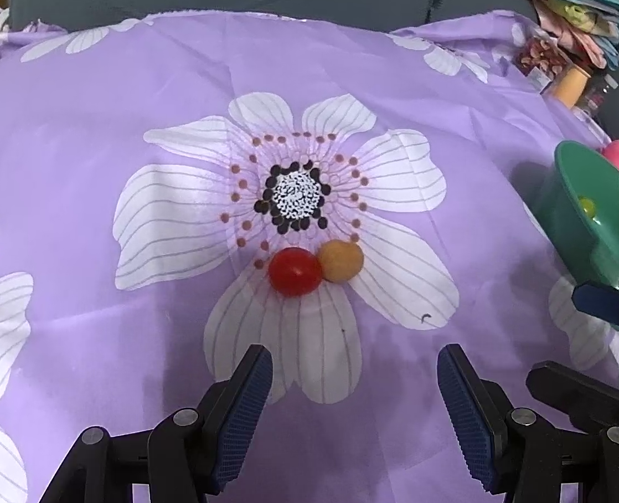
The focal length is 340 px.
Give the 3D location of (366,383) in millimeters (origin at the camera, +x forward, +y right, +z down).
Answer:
(171, 29, 70)

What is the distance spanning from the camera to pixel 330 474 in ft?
0.442

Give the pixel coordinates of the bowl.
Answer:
(609, 236)

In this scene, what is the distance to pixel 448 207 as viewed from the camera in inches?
9.39

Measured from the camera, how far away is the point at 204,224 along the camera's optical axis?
0.635 feet

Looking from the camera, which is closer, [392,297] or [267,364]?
[267,364]

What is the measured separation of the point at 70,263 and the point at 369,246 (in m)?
0.191

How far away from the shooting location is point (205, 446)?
0.231ft

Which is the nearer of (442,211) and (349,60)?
(442,211)

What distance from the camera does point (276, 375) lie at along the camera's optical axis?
0.160 metres

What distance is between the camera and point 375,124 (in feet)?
0.841

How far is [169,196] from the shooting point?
0.604 ft

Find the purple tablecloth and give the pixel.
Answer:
[83, 114]

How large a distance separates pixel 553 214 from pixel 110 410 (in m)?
0.323

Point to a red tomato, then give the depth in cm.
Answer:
[295,271], 18.1 cm

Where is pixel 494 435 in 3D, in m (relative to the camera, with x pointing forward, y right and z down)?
(0.062, 0.041, 0.043)

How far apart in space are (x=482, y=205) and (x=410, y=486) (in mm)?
206

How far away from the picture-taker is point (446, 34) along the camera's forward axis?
1.636 feet

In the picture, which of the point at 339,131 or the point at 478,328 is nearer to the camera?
the point at 478,328

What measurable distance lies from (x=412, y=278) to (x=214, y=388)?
156 millimetres

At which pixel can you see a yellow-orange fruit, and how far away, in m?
[341,260], 0.189 m
